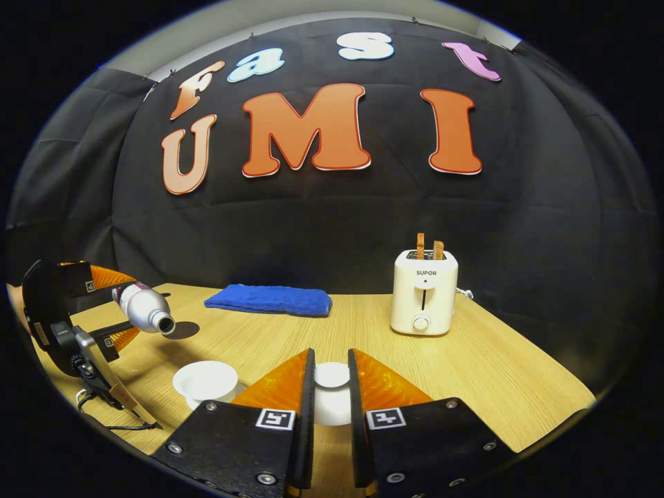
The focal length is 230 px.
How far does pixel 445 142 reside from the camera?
448 millimetres

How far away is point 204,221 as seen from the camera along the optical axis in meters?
0.669

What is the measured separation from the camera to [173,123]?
2.047 ft

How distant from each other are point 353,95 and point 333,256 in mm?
538

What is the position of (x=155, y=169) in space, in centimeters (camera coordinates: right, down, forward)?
(-75.9, -40.1, 66.8)

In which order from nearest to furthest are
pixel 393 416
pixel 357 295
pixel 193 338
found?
1. pixel 393 416
2. pixel 193 338
3. pixel 357 295

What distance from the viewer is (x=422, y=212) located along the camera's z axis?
530 mm

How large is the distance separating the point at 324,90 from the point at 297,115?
124 mm

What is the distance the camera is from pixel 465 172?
45.6 centimetres

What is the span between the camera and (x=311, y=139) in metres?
0.545

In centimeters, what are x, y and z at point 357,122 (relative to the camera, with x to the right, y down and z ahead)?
(6.9, -38.5, 49.9)

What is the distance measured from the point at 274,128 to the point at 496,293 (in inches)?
33.99

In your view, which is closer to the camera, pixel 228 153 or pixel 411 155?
pixel 411 155

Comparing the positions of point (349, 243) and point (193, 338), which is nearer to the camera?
point (193, 338)

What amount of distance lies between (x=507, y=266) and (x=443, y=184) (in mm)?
325

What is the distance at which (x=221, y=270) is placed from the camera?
702mm

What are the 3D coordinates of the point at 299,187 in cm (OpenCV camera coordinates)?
(-8.9, -19.3, 59.0)

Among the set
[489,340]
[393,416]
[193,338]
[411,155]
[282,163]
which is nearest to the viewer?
[393,416]

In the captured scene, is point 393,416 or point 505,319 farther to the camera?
point 505,319

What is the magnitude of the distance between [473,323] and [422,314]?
0.154 m

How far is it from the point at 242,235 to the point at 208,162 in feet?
1.078

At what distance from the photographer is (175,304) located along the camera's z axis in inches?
21.73

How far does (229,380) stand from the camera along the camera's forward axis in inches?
7.19
